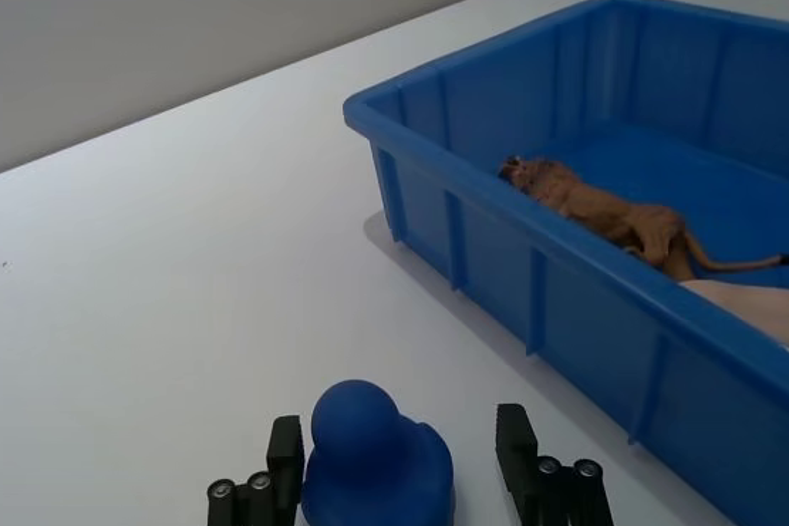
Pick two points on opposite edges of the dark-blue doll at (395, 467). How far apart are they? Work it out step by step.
Physical size: about 4.2 cm
Opposite edges: (306, 467), (452, 467)
Size in pixels = 452 - 306 = 146 px
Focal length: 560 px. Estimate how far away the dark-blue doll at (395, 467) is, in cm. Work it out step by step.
Distance from the camera = focal length * physical size / size in pixels = 560 * 4.2 / 146 = 16.1 cm
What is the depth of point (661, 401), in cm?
15.4
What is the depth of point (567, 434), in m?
0.177
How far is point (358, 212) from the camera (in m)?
0.296
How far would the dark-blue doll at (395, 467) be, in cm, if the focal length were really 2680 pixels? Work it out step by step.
Distance from the camera = focal length * physical size / size in pixels = 2680 * 4.2 / 146 = 77.1 cm
